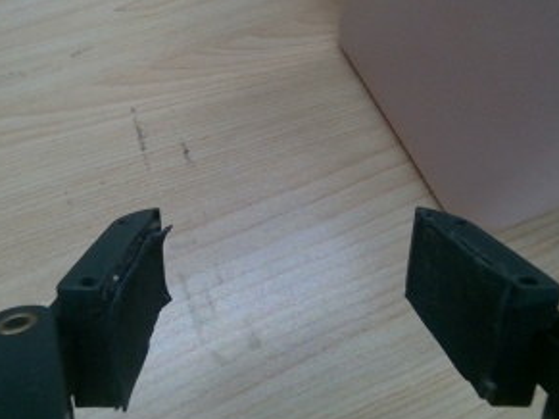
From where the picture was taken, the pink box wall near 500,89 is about 16 cm away.
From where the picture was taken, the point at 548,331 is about 7 cm away.
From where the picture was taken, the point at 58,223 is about 20 cm away.
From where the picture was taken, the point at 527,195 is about 17 cm away.
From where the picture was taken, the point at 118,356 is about 7 cm away.
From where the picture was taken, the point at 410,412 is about 17 cm away.
